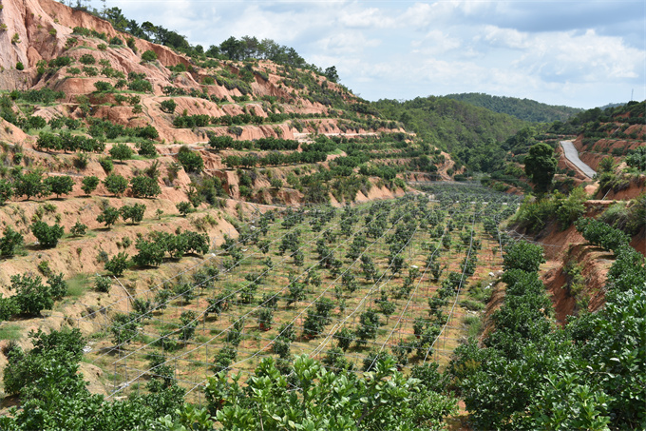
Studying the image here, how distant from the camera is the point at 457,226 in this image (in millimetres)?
45562

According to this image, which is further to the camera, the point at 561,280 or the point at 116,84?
the point at 116,84

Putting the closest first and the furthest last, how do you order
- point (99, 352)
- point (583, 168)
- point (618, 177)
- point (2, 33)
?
point (99, 352) → point (618, 177) → point (2, 33) → point (583, 168)

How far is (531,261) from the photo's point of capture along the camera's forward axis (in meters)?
26.0

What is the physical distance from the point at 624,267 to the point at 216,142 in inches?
1689

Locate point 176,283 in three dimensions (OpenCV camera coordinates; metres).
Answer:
(-9.64, 4.43, 28.52)

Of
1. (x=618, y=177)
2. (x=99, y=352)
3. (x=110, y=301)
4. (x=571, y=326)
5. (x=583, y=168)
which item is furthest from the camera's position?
(x=583, y=168)

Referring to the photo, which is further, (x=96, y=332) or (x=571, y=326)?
(x=96, y=332)

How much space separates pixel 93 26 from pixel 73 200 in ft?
167

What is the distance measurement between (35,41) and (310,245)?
49.1m

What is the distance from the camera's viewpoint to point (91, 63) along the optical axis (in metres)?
56.7

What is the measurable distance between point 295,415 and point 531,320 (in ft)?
43.7

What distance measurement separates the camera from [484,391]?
1141 centimetres

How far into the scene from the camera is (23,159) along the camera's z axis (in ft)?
101

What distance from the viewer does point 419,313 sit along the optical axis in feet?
84.5

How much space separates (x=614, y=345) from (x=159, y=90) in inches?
2527

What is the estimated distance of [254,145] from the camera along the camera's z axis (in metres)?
59.1

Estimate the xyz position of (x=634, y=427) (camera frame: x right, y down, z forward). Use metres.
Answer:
(6.40, 4.36, 8.93)

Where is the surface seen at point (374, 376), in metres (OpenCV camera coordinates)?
(1.03, 3.19, 8.63)

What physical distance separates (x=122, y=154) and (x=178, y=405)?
28183 millimetres

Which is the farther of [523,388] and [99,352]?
[99,352]

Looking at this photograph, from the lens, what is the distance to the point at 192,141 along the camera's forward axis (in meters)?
54.3

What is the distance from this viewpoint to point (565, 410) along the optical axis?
846 centimetres
